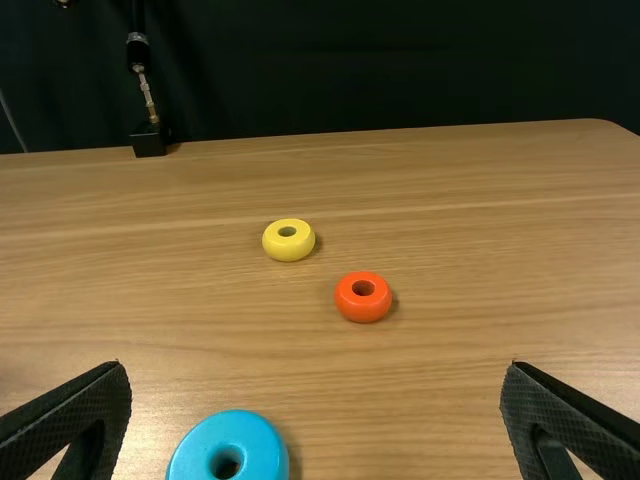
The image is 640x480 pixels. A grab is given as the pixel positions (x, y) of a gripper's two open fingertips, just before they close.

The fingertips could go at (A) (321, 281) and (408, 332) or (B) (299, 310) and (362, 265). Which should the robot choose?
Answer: A

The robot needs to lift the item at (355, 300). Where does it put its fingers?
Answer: [[322, 302], [404, 306]]

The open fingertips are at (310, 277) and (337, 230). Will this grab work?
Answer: No

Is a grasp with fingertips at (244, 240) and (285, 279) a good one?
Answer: No

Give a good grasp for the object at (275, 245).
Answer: [[251, 250], [326, 242]]

